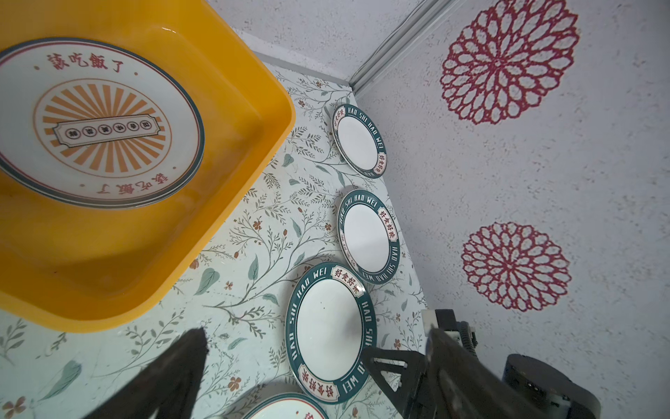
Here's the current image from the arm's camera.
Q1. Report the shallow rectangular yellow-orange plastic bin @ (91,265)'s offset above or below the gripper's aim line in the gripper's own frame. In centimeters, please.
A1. 6.2 cm down

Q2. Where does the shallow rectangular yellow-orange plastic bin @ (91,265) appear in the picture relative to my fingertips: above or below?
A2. above

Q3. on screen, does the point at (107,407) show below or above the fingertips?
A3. below

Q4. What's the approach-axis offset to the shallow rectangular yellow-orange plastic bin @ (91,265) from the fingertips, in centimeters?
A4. 12.1 cm

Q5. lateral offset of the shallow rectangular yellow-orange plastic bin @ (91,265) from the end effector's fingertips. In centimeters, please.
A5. 21.5 cm left

